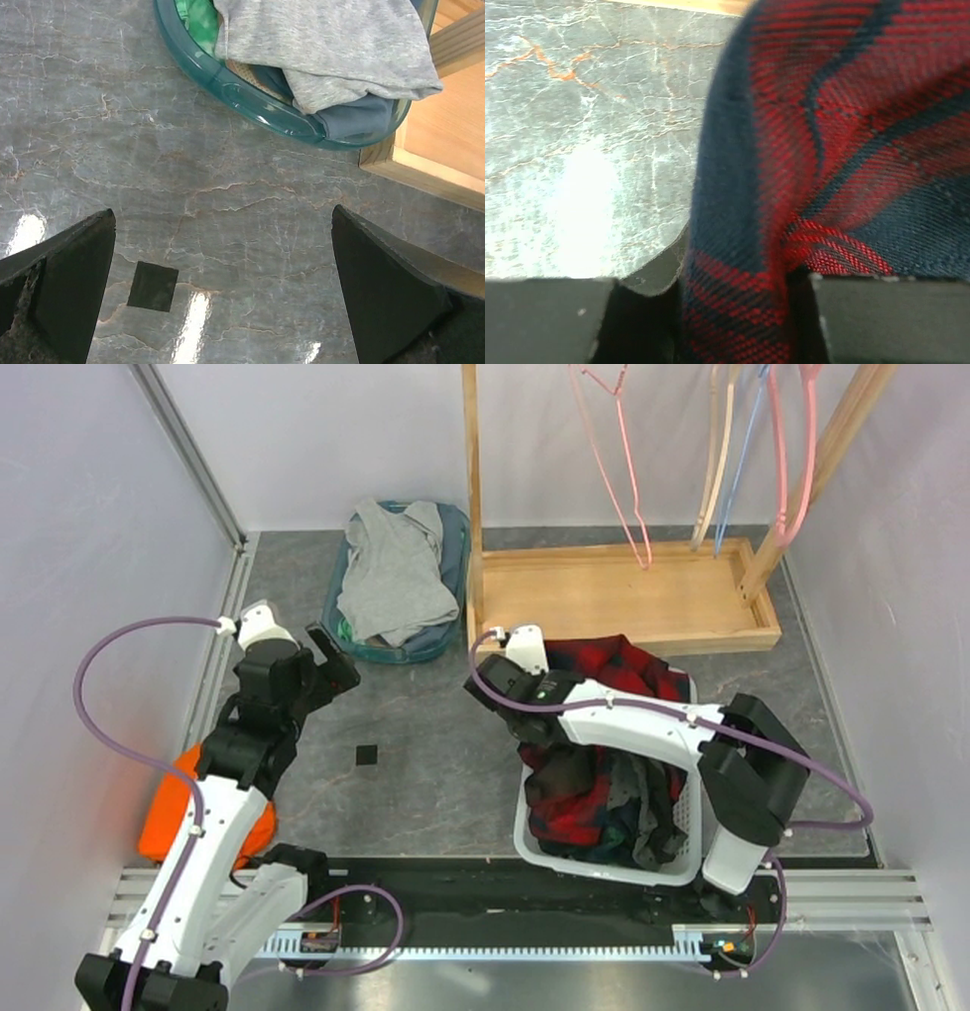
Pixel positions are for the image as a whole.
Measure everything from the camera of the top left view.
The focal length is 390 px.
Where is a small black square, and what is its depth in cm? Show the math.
Location: (152, 286)
Edges: (148, 308), (158, 265)
Apparent span = √((158 − 148)² + (308 − 265)²) = 44 px
True span ≈ 3.7 cm
Distance = focal length × true span ÷ apparent span = 390 × 3.7 ÷ 44 = 32.8 cm
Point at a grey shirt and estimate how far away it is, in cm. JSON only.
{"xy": [300, 21], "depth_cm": 29.7}
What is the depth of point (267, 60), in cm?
29.0
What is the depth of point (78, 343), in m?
0.114
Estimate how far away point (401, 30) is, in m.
0.330
